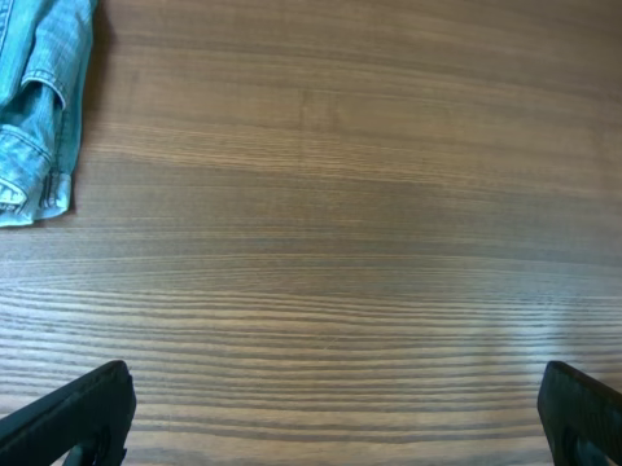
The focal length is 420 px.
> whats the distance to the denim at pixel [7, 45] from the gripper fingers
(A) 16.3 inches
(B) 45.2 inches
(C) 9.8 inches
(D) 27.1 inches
A
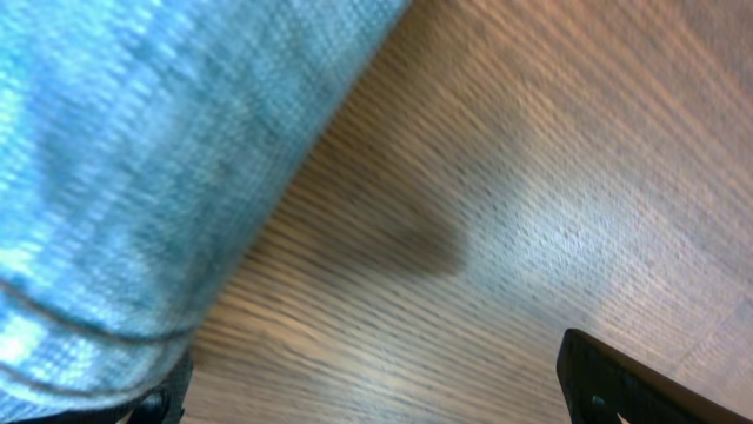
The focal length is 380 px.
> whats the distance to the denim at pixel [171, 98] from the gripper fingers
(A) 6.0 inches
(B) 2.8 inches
B
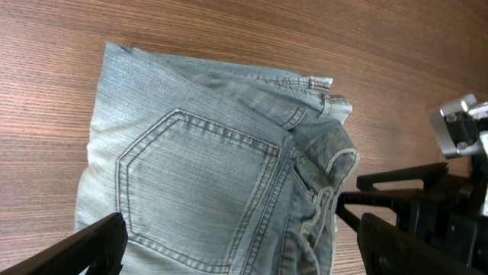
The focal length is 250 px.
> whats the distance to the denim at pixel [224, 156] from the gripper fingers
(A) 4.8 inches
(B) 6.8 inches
B
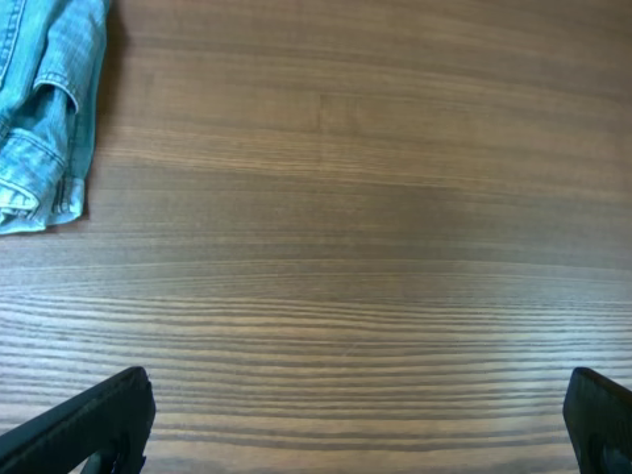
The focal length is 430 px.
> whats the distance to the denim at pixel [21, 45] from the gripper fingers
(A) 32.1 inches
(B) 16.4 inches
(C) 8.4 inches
B
